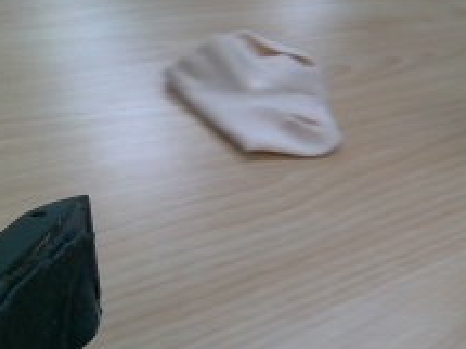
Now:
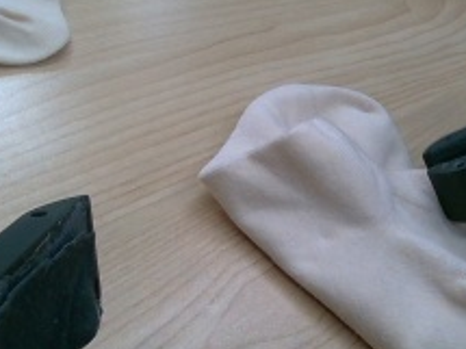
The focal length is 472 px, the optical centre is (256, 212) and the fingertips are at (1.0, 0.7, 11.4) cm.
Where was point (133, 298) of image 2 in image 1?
[421, 347]
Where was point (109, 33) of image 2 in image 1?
[362, 131]
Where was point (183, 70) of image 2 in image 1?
[425, 163]
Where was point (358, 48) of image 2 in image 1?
out of view
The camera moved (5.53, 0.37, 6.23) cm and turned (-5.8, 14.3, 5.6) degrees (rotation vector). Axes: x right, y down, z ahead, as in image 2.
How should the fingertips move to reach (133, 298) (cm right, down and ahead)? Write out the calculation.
Same point in image 1: (421, 347)
Lens distortion: small
With the camera's turn undone = (421, 347) rotated by (5.8, -14.3, -5.6) degrees = (304, 281)
Parallax in x = 304 - 133 = 171 px
Pixels from centre = 304 - 256 = 48 px
Depth = (focal length · move right - pixels from centre · move ahead) / parallax = (472 · 5.53 - 48 · 6.23) / 171 = (2610.16 - 299.04) / 171 = 2311.12 / 171 = 13.5 cm
Right of the camera = (x - centre x) · depth / focal length = (133 - 256) · 13.5 / 472 = -3.5 cm
Down from the camera = (y - centre y) · depth / focal length = (298 - 212) · 13.5 / 472 = 2.5 cm
Offset = (right, down, depth) - fingertips = (-3.5, 2.5, 13.5) - (1.0, 0.7, 11.4) = (-4.5, 1.8, 2.1) cm
Between the fingers? no
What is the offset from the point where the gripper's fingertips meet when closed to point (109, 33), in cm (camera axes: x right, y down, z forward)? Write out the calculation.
Same point in image 1: (362, 131)
Lens distortion: small
With the camera's turn undone = (362, 131) rotated by (5.8, -14.3, -5.6) degrees = (233, 79)
Parallax in x = 233 - 109 = 124 px
Pixels from centre = 233 - 256 = -23 px
Depth = (focal length · move right - pixels from centre · move ahead) / parallax = (472 · 5.53 - (-23) · 6.23) / 124 = (2610.16 - (-143.29)) / 124 = 2753.45 / 124 = 22.2 cm
Right of the camera = (x - centre x) · depth / focal length = (109 - 256) · 22.2 / 472 = -6.9 cm
Down from the camera = (y - centre y) · depth / focal length = (33 - 212) · 22.2 / 472 = -8.4 cm
Offset = (right, down, depth) - fingertips = (-6.9, -8.4, 22.2) - (1.0, 0.7, 11.4) = (-7.9, -9.1, 10.8) cm
Between the fingers? no
